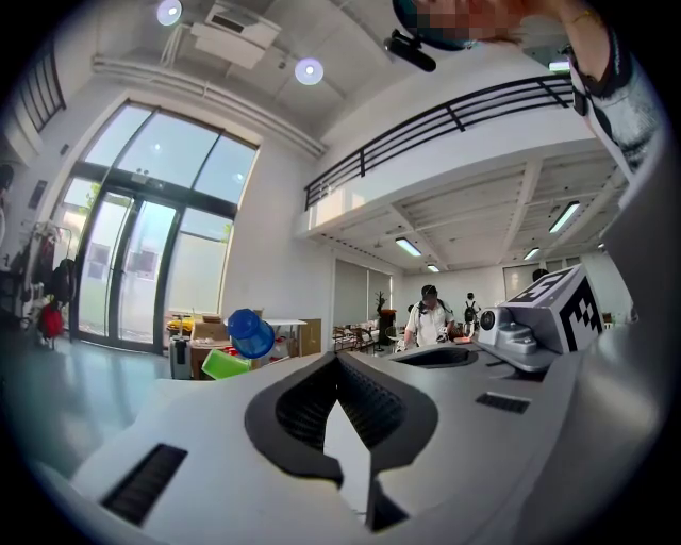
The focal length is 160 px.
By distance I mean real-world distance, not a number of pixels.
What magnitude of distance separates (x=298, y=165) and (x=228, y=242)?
247.7 cm

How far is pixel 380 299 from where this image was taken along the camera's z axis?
4.55m

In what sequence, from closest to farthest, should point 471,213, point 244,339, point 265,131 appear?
1. point 244,339
2. point 471,213
3. point 265,131

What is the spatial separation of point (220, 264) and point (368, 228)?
288.3 cm

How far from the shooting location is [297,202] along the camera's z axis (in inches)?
132.03

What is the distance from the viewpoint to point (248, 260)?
2.54m

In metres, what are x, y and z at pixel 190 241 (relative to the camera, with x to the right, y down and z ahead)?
(-2.400, -0.456, 2.097)

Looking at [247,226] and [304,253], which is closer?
[247,226]

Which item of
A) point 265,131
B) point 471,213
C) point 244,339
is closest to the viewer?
point 244,339

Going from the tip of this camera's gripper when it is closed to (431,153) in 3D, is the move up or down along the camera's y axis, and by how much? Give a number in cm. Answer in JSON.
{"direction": "up", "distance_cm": 133.5}

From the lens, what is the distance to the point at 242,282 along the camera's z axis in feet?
7.94

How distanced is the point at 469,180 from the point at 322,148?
337.5 centimetres

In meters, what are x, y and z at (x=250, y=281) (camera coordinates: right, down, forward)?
(-1.447, 0.219, 2.523)

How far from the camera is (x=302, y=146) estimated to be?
3397mm

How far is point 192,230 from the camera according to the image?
2.11 m

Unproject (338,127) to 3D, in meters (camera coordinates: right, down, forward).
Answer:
(0.064, -3.216, 2.939)

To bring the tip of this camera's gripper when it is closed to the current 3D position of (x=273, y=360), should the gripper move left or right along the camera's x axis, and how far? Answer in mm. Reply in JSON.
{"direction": "left", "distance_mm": 894}

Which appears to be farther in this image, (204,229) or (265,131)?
(265,131)

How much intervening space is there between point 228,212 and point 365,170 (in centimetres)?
249.8

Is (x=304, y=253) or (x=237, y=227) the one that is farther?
(x=304, y=253)

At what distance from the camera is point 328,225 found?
8.463ft

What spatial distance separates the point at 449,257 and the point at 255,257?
5.26 metres

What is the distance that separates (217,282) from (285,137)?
3.53 metres

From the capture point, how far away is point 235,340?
19.1 centimetres

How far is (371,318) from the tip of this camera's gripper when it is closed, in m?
5.31

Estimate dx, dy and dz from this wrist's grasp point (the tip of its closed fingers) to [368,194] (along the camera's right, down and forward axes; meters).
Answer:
(0.417, -1.026, 1.849)

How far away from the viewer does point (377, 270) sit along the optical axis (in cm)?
543.2
